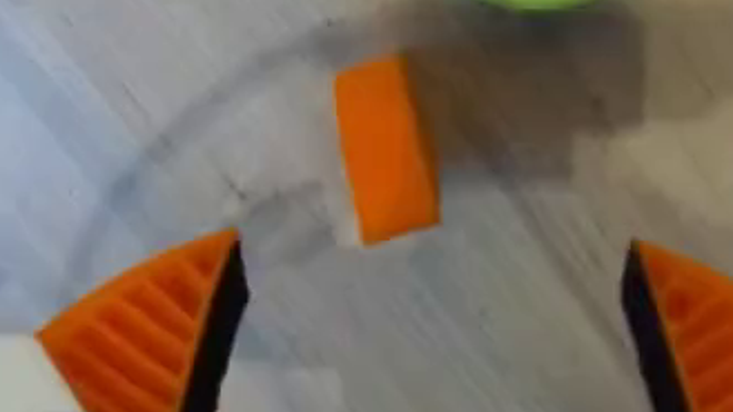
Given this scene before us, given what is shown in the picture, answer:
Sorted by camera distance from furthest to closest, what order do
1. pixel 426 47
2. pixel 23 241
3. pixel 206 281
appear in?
pixel 23 241, pixel 426 47, pixel 206 281

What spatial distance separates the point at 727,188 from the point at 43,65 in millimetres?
236

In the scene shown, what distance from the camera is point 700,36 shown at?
0.265 m

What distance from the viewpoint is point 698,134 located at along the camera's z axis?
0.271m

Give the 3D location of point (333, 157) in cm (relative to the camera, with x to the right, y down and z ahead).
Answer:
(-1.1, -1.7, 28.1)

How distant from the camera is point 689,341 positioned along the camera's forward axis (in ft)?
0.541

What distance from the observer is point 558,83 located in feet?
0.890

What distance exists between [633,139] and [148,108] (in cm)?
16.5

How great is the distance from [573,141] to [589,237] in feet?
0.113

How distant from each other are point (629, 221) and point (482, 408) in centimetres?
8.7

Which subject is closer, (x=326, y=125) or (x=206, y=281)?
(x=206, y=281)

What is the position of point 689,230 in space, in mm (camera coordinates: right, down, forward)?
(113, 9, 278)

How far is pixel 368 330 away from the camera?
294 mm

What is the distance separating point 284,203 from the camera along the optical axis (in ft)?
0.939

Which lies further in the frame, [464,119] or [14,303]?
[14,303]

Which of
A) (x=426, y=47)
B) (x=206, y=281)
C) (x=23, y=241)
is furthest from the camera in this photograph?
(x=23, y=241)

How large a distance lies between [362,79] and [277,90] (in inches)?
2.39

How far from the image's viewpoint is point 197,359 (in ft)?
0.578

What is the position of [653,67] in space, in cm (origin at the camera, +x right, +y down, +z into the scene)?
(9.6, -4.6, 26.8)

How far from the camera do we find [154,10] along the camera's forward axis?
0.276 metres

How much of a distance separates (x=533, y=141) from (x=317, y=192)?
0.250ft

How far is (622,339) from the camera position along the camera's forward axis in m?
0.288
